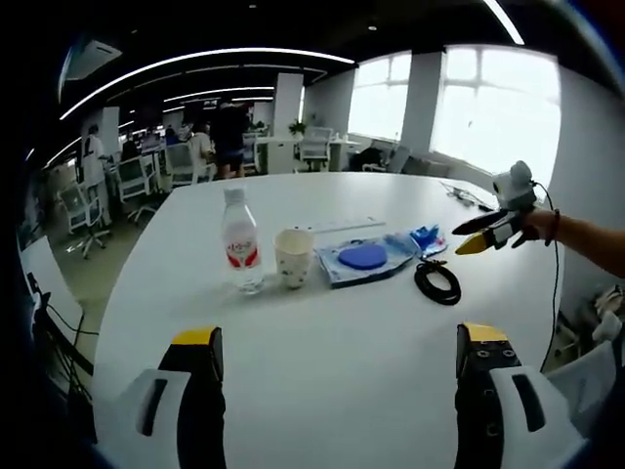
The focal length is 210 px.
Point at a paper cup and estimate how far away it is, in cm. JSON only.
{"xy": [293, 258], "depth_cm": 29.9}
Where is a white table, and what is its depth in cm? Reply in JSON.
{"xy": [323, 362], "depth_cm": 23.4}
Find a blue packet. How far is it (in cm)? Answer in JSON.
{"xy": [427, 237], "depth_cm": 50.0}
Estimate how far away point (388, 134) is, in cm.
321.9
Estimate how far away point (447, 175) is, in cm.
227.7
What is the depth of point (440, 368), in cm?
22.3
